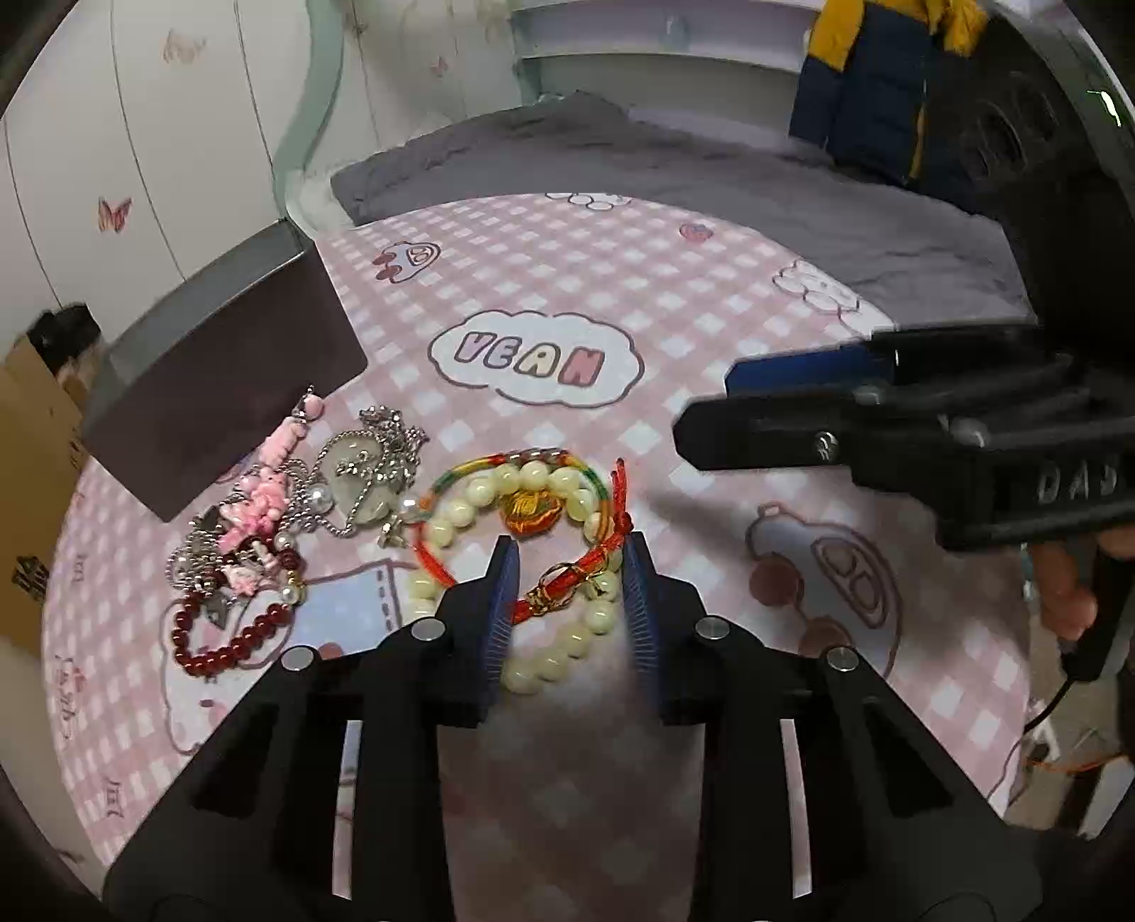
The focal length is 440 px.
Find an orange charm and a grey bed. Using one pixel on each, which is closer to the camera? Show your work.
Orange charm: at (529, 509), depth ≈ 13.3 cm
Grey bed: at (639, 157), depth ≈ 93.3 cm
Depths: 13.3 < 93.3
Closer: orange charm
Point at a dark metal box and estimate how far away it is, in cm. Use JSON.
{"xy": [213, 387], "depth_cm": 13.7}
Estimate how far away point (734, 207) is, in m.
0.71
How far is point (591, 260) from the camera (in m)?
0.24
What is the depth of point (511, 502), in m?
0.14
